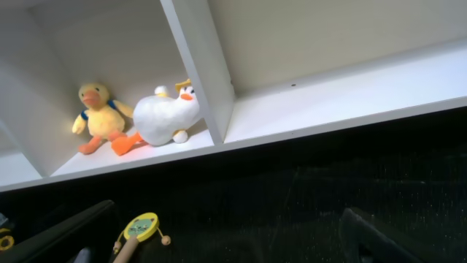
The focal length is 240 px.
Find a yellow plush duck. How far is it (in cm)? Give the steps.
Location: (101, 115)
Edges: (77, 116), (124, 124)
Size in the image = √((124 - 77)² + (124 - 116)²) = 48 px
True size ≈ 8.6 cm
Depth = focal length × true size / size in the image = 240 × 8.6 / 48 = 43.0 cm
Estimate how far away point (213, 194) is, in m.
0.371
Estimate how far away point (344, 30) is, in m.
0.423
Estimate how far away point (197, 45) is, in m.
0.302
